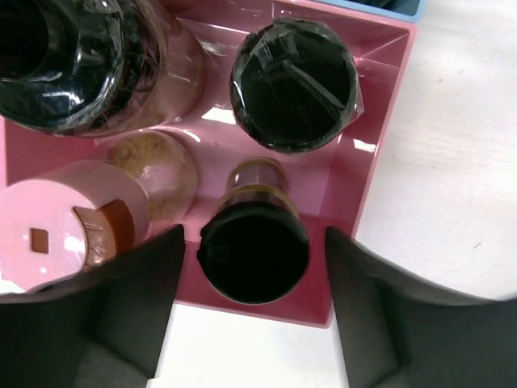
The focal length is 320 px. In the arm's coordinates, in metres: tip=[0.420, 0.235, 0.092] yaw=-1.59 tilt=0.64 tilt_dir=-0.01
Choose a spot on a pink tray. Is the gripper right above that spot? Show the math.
Pink tray: at (329, 178)
Going straight down, the gripper lands at: (253, 232)
Error right in the picture ≈ 0.047 m
Error up in the picture ≈ 0.012 m
Picture right, in the arm's axes = (cos(yaw), sin(yaw)) = (cos(-1.59), sin(-1.59)) = (-0.019, -1.000)
Picture up, in the arm's axes = (-sin(yaw), cos(yaw)) = (1.000, -0.019)
Move = error right * picture right + error up * picture up = 0.047 * (-0.019, -1.000) + 0.012 * (1.000, -0.019) = (0.011, -0.047) m
New position = tip + move = (0.420, 0.235) + (0.011, -0.047) = (0.431, 0.188) m
Distance to move = sqrt(0.011^2 + (-0.047)^2) = 0.048 m
Lined up (within 0.02 m)? 0.048 >= 0.02, so no
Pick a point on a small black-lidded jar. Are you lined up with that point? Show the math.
Small black-lidded jar: at (295, 93)
Going straight down, the gripper lands at: (253, 232)
Error right in the picture ≈ 0.015 m
Error up in the picture ≈ 0.059 m
Picture right, in the arm's axes = (cos(yaw), sin(yaw)) = (cos(-1.59), sin(-1.59)) = (-0.019, -1.000)
Picture up, in the arm's axes = (-sin(yaw), cos(yaw)) = (1.000, -0.019)
Move = error right * picture right + error up * picture up = 0.015 * (-0.019, -1.000) + 0.059 * (1.000, -0.019) = (0.059, -0.016) m
New position = tip + move = (0.420, 0.235) + (0.059, -0.016) = (0.479, 0.219) m
Distance to move = sqrt(0.059^2 + (-0.016)^2) = 0.061 m
Lined up (within 0.02 m)? 0.061 >= 0.02, so no
